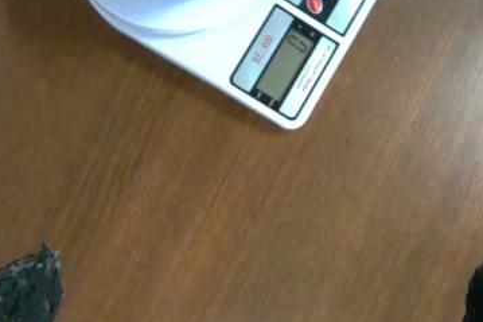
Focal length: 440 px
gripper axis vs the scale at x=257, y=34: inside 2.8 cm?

yes

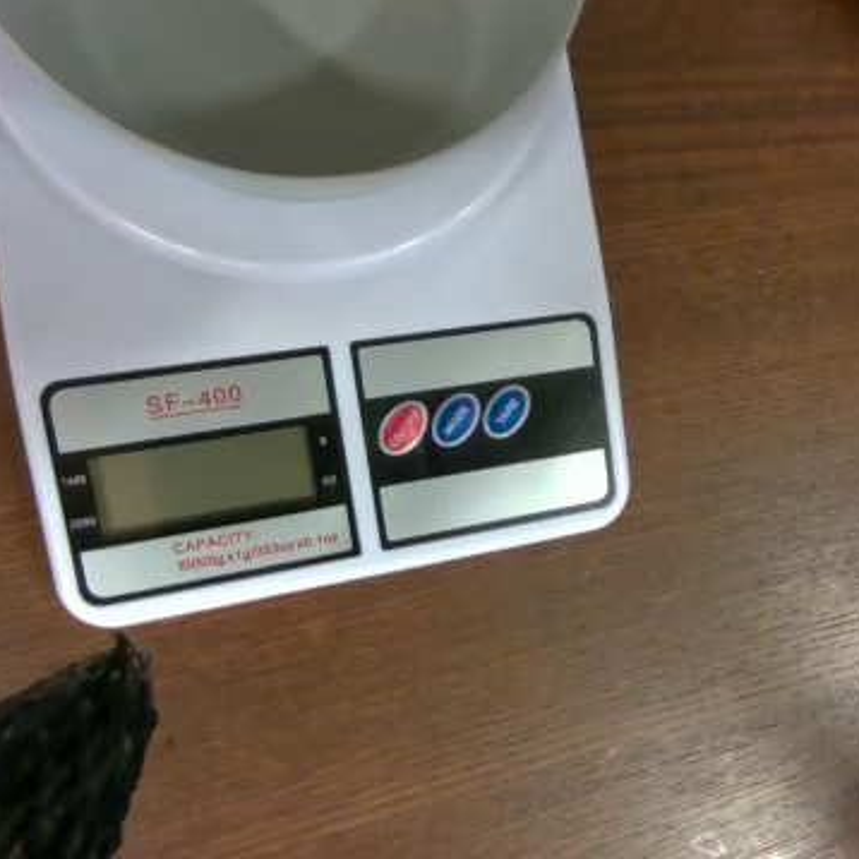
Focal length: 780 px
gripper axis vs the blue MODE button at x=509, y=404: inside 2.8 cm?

yes

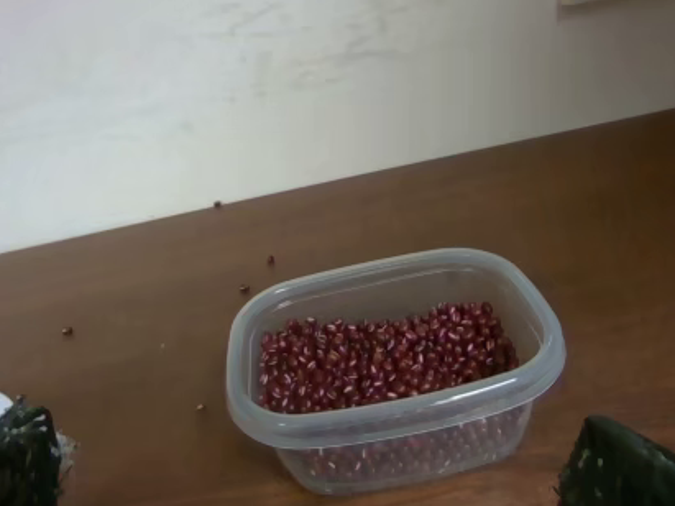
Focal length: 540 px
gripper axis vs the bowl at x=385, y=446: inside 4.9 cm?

no

